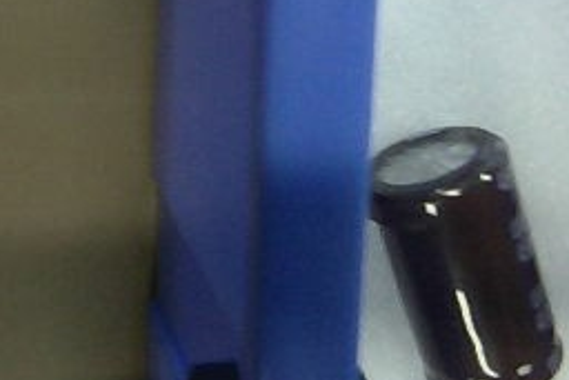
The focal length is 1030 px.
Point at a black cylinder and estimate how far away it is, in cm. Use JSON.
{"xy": [450, 218], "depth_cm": 21.4}
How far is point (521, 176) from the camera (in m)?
0.25
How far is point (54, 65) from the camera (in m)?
0.24
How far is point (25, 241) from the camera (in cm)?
24.3
